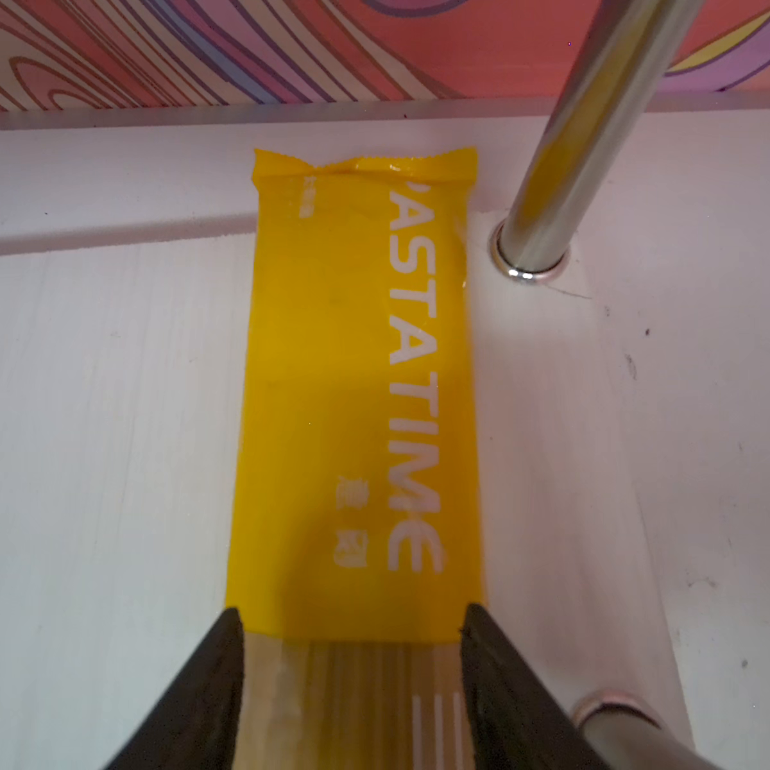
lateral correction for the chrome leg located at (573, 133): right: 2.6 in
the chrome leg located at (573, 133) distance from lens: 5.1 in
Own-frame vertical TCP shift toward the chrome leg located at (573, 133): up
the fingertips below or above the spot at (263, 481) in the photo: below
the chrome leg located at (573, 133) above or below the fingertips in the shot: above
